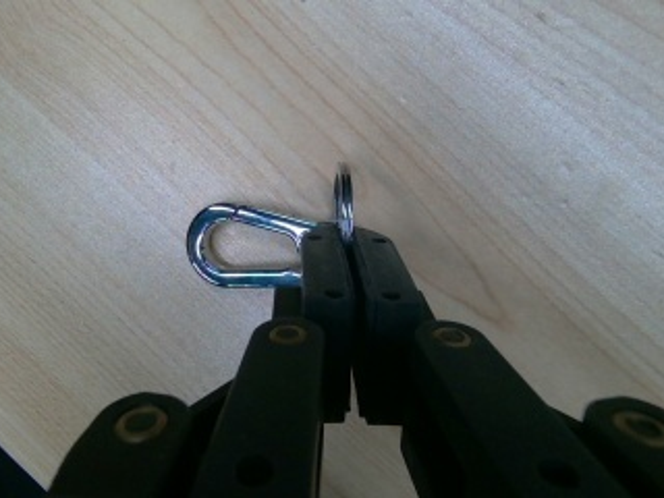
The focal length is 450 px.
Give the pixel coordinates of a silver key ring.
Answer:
(341, 198)

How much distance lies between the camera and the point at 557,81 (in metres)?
0.11

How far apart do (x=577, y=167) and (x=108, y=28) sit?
0.13 m

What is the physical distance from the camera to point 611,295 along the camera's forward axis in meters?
0.12

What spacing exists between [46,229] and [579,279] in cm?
14.9

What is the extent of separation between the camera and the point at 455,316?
12.1 centimetres

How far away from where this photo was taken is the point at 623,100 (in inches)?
4.46

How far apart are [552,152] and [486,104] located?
20 mm

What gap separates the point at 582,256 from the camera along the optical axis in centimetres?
11.7

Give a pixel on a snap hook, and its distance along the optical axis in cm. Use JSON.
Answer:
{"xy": [235, 247], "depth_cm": 12.5}

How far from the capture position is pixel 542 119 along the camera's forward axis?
0.12m

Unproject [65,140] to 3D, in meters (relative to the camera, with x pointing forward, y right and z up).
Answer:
(0.127, -0.078, 0.032)

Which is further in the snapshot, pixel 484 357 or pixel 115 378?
pixel 115 378

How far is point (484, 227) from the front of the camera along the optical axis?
0.12 m

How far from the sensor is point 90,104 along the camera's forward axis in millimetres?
126

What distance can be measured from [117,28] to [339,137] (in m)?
0.07

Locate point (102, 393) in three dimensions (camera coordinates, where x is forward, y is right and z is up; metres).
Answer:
(0.132, -0.069, -0.043)
